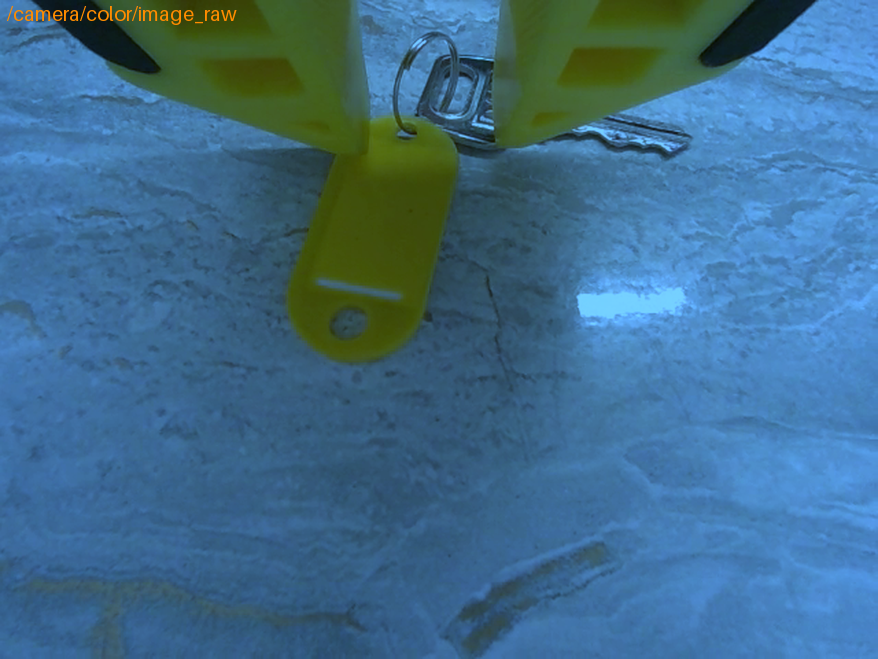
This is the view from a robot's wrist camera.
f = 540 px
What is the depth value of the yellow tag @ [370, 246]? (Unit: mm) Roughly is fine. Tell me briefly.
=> The yellow tag @ [370, 246] sits about 88 mm away.
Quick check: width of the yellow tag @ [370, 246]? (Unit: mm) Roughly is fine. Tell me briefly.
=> The yellow tag @ [370, 246]: about 22 mm.
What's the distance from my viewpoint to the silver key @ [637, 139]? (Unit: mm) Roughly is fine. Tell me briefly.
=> It's roughly 105 mm from the lens.
